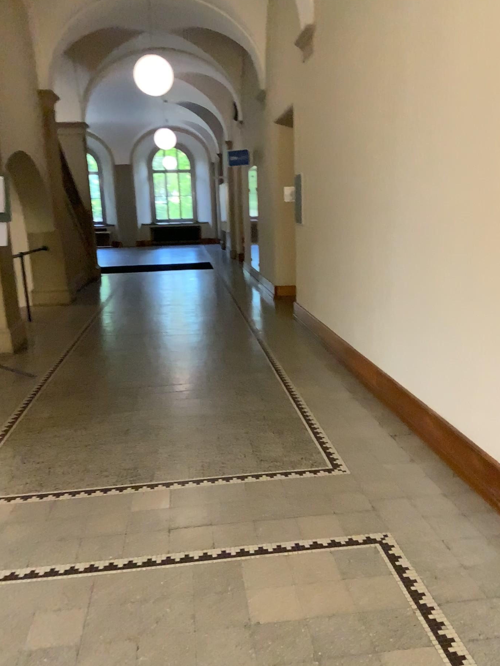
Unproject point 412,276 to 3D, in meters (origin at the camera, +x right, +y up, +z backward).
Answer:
(1.06, 0.36, -3.80)

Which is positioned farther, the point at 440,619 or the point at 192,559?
the point at 192,559

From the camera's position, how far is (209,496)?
10.0 ft

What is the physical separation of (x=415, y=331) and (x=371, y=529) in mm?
1542

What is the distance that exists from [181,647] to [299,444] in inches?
70.8

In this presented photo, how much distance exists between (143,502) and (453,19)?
2.99m

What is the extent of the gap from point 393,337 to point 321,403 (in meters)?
0.73

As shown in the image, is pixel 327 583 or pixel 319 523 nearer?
pixel 327 583

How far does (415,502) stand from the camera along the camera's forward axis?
2.91 m

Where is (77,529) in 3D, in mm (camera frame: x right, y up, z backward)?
(-816, -931, -2777)

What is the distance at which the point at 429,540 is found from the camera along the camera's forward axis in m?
2.57

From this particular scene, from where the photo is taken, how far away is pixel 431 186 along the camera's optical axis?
3.42m

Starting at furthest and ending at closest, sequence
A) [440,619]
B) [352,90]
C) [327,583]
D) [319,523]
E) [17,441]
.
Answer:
[352,90] > [17,441] > [319,523] > [327,583] > [440,619]

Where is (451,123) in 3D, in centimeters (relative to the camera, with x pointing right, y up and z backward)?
(108, 113, -314)

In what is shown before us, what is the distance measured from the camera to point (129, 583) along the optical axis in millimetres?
2367

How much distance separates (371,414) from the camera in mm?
4175

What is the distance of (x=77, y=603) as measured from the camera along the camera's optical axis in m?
2.26

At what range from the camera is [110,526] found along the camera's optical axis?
9.15 feet

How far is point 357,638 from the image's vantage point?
203cm

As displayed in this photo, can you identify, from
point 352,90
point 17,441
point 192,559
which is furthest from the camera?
point 352,90

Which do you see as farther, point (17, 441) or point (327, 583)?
point (17, 441)

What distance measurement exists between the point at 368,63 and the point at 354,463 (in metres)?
3.01

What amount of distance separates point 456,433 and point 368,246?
6.18ft
